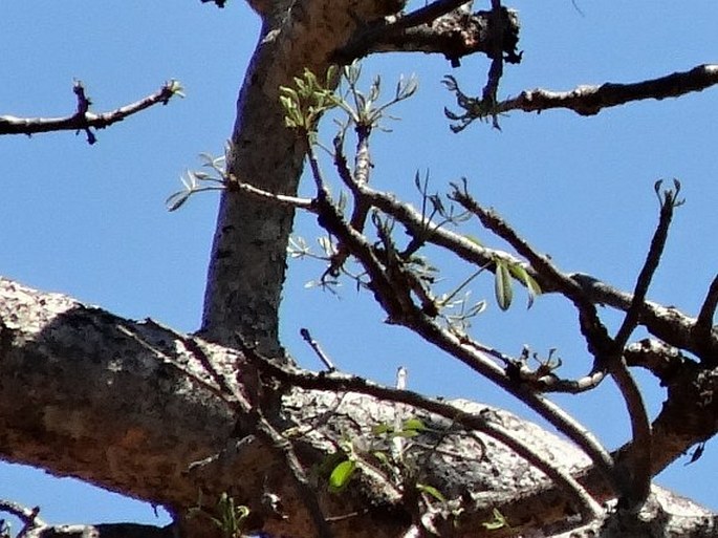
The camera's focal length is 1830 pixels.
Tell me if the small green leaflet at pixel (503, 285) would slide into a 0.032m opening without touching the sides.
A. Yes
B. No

A. Yes

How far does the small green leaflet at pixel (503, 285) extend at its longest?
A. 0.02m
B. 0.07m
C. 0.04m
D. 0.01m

C. 0.04m

